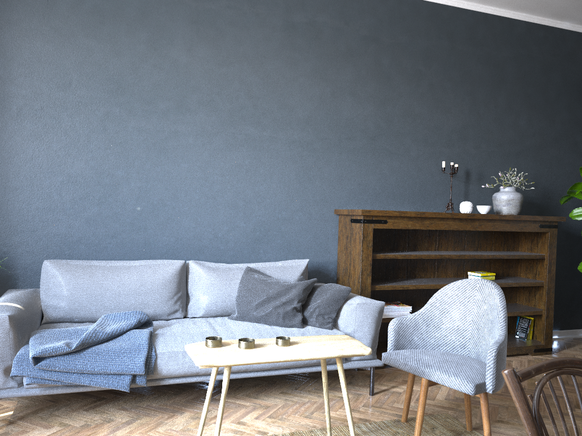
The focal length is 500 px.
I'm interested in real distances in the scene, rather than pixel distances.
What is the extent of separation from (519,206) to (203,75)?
2.74 m

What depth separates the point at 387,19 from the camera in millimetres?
4110

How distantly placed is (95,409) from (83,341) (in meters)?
0.52

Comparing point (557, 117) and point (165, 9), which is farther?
point (557, 117)

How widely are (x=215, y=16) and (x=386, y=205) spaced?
1.97 m

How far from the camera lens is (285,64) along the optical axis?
382cm

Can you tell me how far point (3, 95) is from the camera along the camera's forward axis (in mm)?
3195

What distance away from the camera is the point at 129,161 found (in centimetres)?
347

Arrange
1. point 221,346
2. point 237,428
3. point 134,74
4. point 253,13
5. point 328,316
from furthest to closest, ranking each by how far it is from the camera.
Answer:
point 253,13
point 134,74
point 328,316
point 237,428
point 221,346

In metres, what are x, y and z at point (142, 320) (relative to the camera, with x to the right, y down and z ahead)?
(-0.84, 0.54, 2.86)

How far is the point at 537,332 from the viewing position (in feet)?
14.4

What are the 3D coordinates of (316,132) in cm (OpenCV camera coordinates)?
(20, -73, 393)

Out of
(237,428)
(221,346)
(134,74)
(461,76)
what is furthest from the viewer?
(461,76)

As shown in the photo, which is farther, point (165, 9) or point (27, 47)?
point (165, 9)

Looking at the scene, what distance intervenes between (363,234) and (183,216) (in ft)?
4.25

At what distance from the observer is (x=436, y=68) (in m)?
4.28

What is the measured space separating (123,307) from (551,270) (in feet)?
11.2

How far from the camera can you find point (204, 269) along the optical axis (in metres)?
3.32

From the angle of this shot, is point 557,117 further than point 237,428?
Yes

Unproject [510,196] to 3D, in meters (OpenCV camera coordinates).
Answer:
(1.81, -0.25, 4.15)

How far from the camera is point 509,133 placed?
4.57 meters

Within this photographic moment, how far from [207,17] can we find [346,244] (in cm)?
195

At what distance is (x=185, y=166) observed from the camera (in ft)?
11.8
